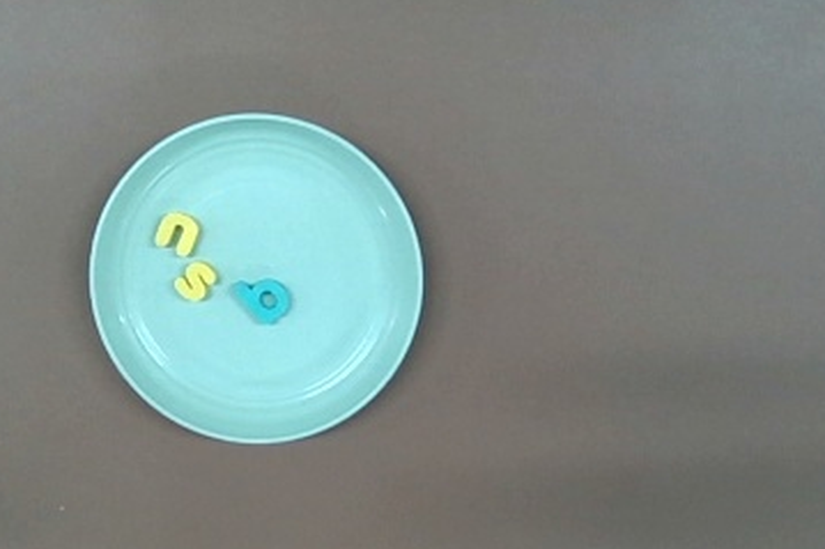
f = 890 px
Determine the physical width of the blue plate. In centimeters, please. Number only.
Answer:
19.8
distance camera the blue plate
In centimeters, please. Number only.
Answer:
53.8
